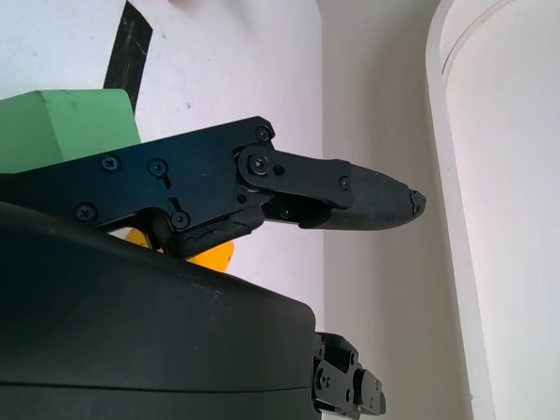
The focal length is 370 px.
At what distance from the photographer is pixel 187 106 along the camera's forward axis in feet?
1.00

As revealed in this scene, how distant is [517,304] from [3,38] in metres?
0.65

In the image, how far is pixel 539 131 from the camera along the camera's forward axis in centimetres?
60.2

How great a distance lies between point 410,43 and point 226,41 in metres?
0.55

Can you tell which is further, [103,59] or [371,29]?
[371,29]

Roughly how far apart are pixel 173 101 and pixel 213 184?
0.745 feet

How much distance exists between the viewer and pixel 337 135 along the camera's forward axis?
782mm

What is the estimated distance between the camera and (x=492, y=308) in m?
0.54

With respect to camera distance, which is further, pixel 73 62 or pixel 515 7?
pixel 515 7

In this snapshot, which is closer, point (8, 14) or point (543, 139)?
point (8, 14)

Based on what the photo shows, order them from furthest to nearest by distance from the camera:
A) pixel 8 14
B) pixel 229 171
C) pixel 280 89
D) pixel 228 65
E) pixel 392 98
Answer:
pixel 392 98
pixel 280 89
pixel 228 65
pixel 8 14
pixel 229 171

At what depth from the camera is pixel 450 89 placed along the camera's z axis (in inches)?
26.36

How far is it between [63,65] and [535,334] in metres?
0.64

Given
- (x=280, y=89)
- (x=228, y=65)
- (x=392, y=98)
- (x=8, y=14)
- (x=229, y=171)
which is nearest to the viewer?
(x=229, y=171)

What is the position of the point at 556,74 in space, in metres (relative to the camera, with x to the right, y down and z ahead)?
(0.475, -0.232, 0.623)

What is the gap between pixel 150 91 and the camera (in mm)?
263

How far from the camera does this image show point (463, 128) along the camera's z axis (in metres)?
0.64

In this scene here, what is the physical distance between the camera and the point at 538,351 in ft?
1.70

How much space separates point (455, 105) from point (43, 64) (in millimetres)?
653

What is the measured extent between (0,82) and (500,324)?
0.62 m

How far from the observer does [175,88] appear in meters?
0.29

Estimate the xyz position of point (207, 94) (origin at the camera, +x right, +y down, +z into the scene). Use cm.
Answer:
(-6.5, -10.3, 33.3)

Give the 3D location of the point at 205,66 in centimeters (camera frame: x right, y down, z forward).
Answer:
(-6.7, -13.0, 33.6)
